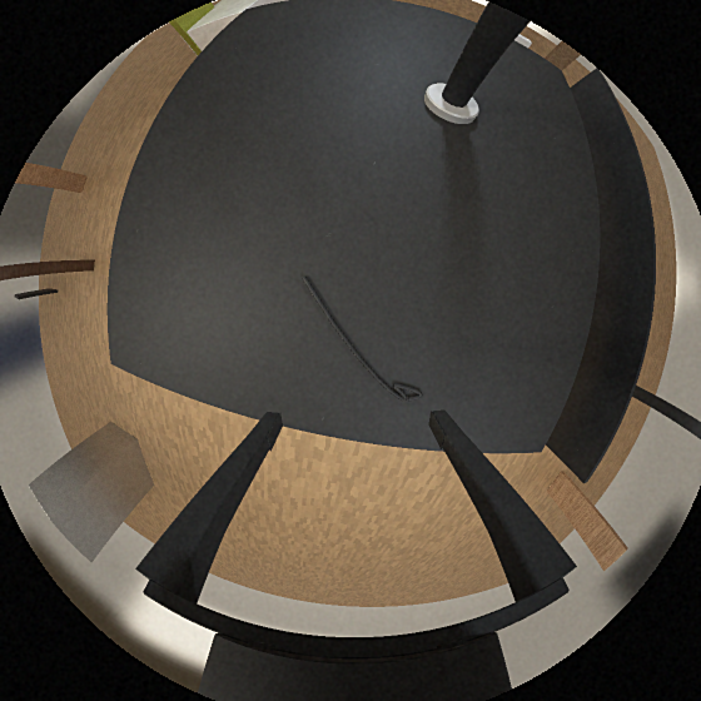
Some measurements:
How far does the point at (x=398, y=331) sit from the point at (x=571, y=373)?
a: 8.8 inches
b: 14.8 inches
Answer:
b
Find the depth of the point at (x=398, y=331).
a: 11.8 inches
b: 2.6 inches
c: 5.5 inches
d: 25.3 inches
Answer:
a
which one closer to camera, the point at (x=143, y=455) or the point at (x=571, y=373)?
a: the point at (x=143, y=455)
b: the point at (x=571, y=373)
Answer:
b
